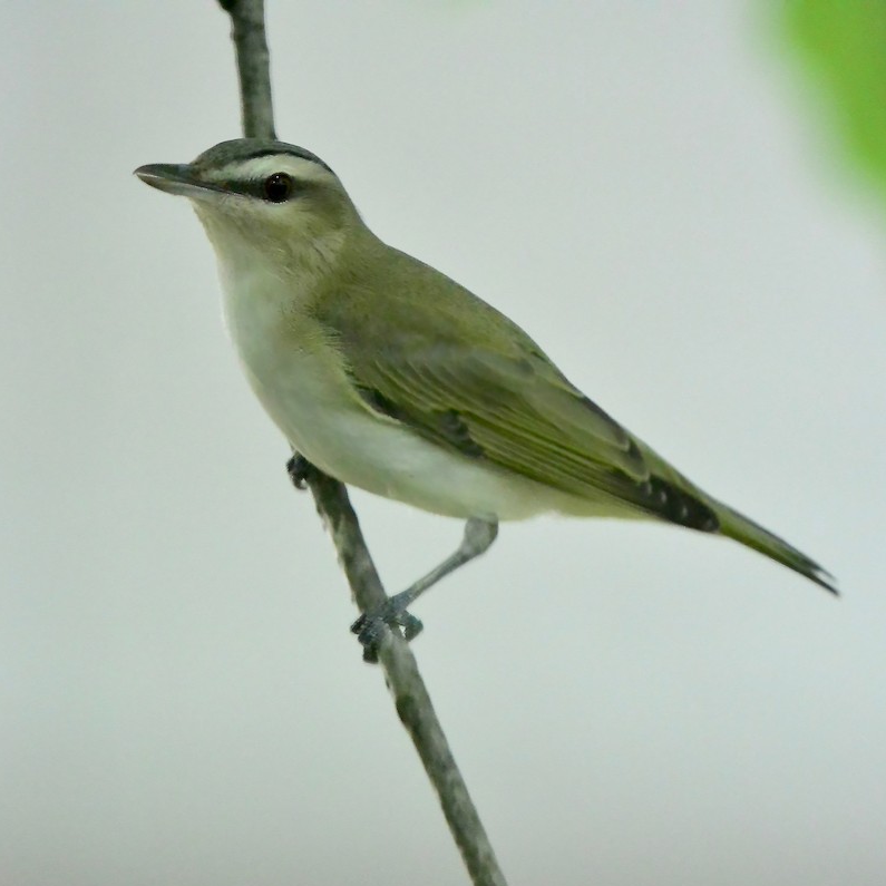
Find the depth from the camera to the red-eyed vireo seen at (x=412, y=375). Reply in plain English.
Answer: About 301 millimetres.
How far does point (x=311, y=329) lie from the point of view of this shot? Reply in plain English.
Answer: Somewhere near 299 millimetres.
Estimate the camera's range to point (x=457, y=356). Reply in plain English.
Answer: About 304 millimetres from the camera.
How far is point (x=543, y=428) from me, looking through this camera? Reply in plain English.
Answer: It's 306 millimetres away.
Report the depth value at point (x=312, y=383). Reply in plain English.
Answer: I'd estimate 293 millimetres.
